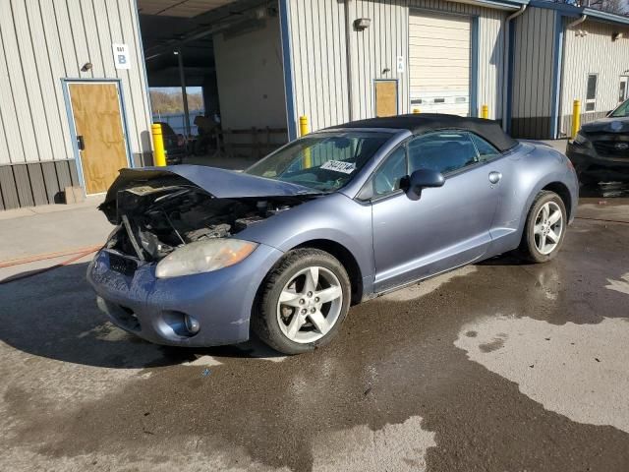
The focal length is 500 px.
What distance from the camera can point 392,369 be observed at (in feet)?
10.2

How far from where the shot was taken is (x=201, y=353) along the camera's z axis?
3.44 m

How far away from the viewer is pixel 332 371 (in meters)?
3.11

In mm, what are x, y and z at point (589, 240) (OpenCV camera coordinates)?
(3172, 51, 5809)

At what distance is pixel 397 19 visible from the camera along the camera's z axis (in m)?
14.3

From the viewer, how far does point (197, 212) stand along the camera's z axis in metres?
3.65

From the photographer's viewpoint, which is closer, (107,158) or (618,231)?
(618,231)

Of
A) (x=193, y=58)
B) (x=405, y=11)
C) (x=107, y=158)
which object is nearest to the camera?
(x=107, y=158)

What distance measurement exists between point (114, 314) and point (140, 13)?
44.9 ft

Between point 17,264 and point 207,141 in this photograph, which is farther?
point 207,141

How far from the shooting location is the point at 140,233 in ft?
11.1

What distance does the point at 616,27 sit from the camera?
795 inches

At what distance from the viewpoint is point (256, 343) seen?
3.55m

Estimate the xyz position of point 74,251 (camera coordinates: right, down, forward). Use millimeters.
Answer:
(-2965, 188, 6207)

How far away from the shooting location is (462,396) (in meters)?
2.77

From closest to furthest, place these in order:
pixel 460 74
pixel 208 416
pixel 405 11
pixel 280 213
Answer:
pixel 208 416
pixel 280 213
pixel 405 11
pixel 460 74

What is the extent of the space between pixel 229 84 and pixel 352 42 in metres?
6.48

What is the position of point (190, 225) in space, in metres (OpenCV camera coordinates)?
(-0.86, -0.07, 3.46)

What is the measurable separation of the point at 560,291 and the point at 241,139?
15.1 m

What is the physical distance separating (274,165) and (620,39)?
2253cm

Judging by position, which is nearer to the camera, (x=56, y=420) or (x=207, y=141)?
(x=56, y=420)

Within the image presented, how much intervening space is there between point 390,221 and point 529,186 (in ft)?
5.64

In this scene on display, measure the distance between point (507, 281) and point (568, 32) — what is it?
16.6 m
